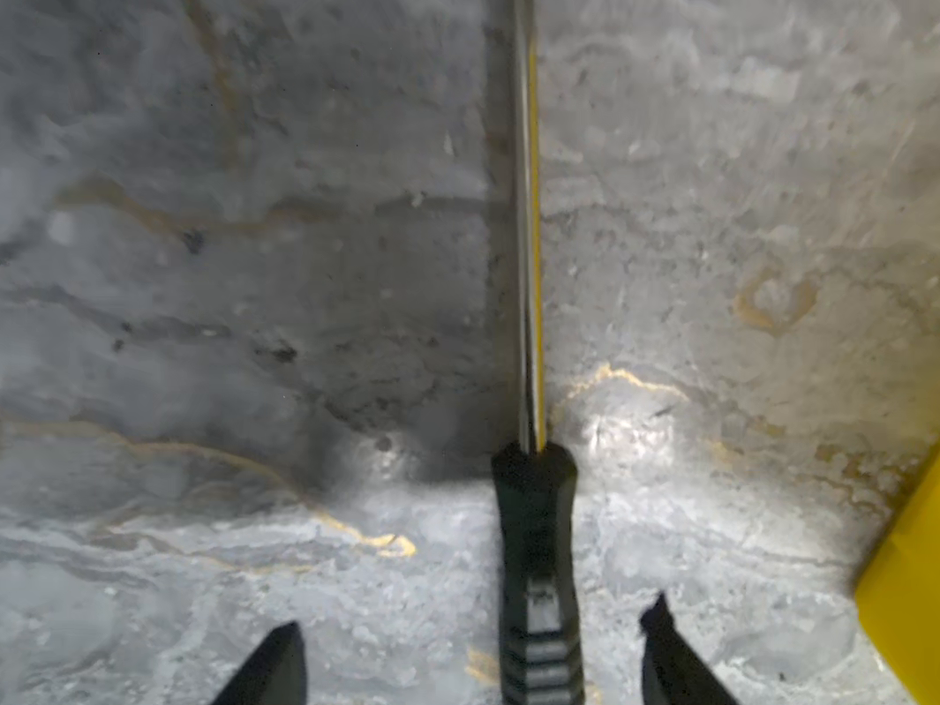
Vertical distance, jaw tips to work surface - 28 millimetres
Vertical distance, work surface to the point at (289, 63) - 0 millimetres
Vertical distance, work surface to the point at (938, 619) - 19 millimetres
